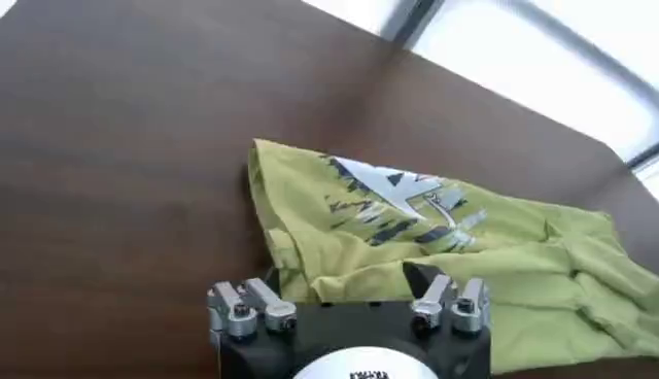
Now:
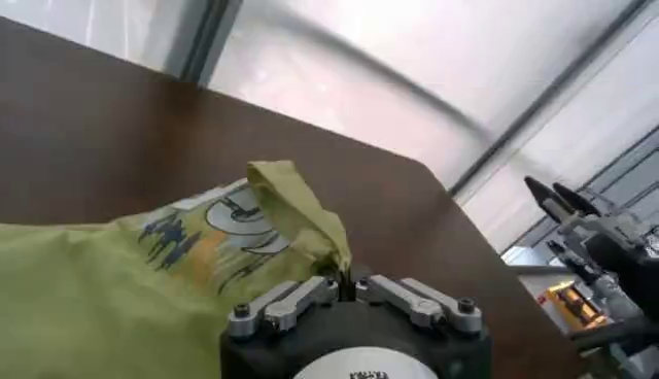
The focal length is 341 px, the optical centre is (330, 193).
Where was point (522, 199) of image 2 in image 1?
out of view
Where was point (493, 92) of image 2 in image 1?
out of view
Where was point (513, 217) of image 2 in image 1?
out of view
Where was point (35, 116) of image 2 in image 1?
[359, 87]
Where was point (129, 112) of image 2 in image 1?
[401, 82]
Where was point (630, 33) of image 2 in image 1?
out of view
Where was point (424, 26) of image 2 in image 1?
out of view
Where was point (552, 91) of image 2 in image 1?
out of view
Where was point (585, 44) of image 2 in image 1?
out of view
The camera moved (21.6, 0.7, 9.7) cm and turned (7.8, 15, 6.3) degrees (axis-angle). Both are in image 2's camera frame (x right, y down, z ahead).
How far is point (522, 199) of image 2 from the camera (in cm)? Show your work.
Same point in image 1: out of view, so can't triangulate
Depth by eye: about 190.3 cm
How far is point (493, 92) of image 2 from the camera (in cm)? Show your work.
Same point in image 1: out of view, so can't triangulate
Depth by eye: about 123.8 cm
